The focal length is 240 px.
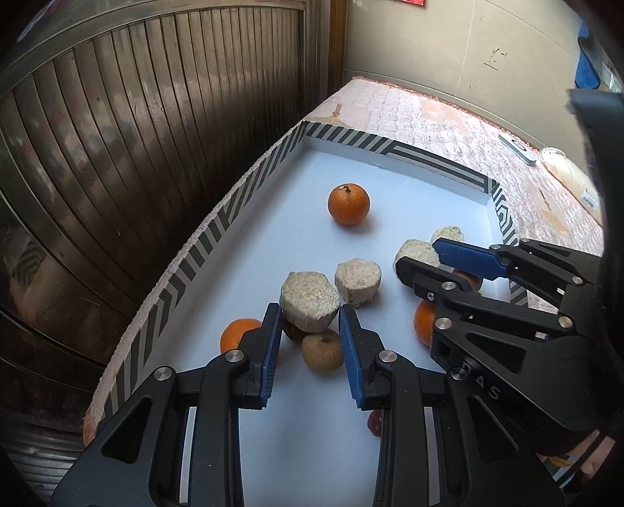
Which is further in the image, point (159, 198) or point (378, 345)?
point (159, 198)

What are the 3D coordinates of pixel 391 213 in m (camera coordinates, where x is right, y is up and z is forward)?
(0.073, 0.037, 0.201)

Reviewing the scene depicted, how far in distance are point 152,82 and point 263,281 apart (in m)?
0.25

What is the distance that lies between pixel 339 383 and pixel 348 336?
53 millimetres

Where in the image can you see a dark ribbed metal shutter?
(136,129)

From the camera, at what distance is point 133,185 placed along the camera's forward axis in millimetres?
207

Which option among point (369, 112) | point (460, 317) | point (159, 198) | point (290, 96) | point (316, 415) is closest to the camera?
point (460, 317)

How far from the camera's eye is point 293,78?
462 mm

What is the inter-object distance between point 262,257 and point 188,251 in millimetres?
57

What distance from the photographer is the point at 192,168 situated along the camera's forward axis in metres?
0.30

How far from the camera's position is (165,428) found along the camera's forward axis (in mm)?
45

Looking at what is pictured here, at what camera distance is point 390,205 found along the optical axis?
0.678ft

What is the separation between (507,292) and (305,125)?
0.25 metres

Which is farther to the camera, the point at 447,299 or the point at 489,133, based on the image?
the point at 489,133

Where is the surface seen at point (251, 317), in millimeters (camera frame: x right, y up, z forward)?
(-37, -40, 148)

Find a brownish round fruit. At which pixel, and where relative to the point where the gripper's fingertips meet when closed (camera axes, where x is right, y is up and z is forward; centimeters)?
[323, 351], offset (0.8, -1.4, -1.5)

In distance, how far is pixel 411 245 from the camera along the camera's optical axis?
158 mm

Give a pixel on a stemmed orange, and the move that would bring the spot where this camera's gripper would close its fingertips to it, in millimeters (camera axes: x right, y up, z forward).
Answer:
(348, 203), offset (29, 72, 39)

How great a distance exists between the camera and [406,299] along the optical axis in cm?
15.6

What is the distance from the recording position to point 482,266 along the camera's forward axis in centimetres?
12.2
